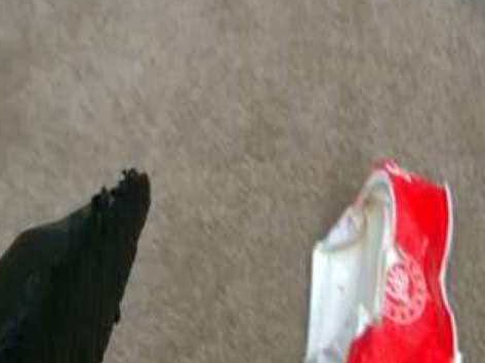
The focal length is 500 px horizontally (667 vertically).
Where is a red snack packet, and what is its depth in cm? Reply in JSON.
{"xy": [382, 360], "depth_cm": 28.9}
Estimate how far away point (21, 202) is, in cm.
32.0
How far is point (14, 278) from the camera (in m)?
0.083
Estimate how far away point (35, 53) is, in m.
0.366
